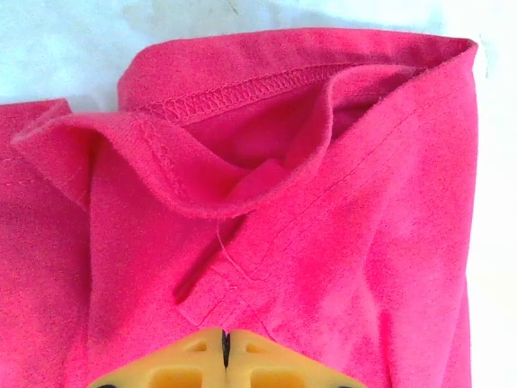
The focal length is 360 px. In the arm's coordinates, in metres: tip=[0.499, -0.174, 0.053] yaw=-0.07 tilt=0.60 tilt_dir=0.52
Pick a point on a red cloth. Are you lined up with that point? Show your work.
Red cloth: at (86, 221)
Where the gripper would land if lowered vertically: (196, 322)
Gap right in the image ≈ -0.029 m
Gap up in the image ≈ 0.032 m
Image right, in the arm's axes = (cos(yaw), sin(yaw)) = (cos(-0.07), sin(-0.07)) = (0.998, -0.070)
Image up, in the arm's axes = (-sin(yaw), cos(yaw)) = (0.070, 0.998)
Move = gap right × image right + gap up × image up = -0.029 × (0.998, -0.070) + 0.032 × (0.070, 0.998) = (-0.027, 0.034) m
Goal = tip + move = (0.499, -0.174) + (-0.027, 0.034) = (0.472, -0.140) m
Distance to move = √((-0.027)² + 0.034²) = 0.043 m
Lined up (within 0.02 m)? 0.043 ≥ 0.02, so no
